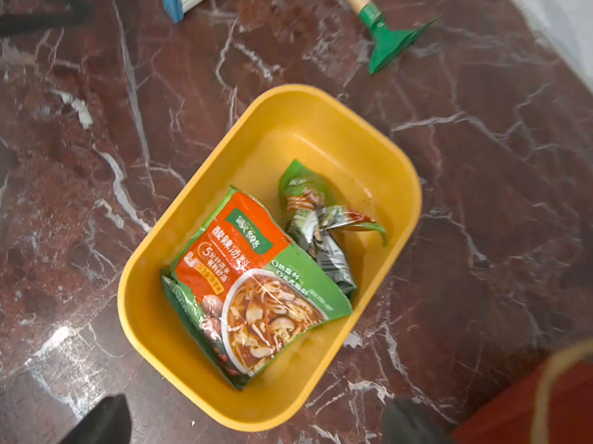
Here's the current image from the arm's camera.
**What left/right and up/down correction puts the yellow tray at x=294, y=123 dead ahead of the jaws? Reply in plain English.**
Move 3.5 cm to the right and 1.1 cm up.

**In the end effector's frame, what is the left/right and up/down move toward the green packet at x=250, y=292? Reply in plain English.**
The alignment correction needed for the green packet at x=250, y=292 in the gripper frame is 0.6 cm to the left and 10.9 cm down.

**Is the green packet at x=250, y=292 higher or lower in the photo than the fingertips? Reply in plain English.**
The green packet at x=250, y=292 is higher in the photo.

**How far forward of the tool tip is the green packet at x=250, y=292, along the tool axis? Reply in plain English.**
About 18.3 cm.

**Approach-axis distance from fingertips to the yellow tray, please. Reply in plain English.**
Close to 27.0 cm.

